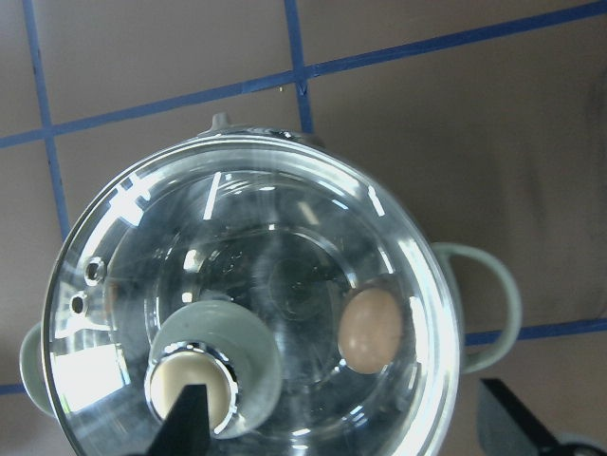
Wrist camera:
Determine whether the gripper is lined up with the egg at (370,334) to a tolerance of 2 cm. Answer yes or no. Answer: no
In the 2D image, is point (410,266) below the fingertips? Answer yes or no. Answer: no
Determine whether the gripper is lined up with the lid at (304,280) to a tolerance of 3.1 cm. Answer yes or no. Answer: yes
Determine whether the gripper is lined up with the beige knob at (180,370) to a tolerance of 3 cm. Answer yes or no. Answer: no
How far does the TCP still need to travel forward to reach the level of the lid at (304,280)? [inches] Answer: 6.1
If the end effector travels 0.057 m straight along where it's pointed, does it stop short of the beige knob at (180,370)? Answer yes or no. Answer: no
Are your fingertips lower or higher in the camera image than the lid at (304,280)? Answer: lower
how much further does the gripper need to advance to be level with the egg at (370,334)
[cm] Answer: 12.0
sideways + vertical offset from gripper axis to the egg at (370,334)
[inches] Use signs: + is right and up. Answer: 1.1, -0.8
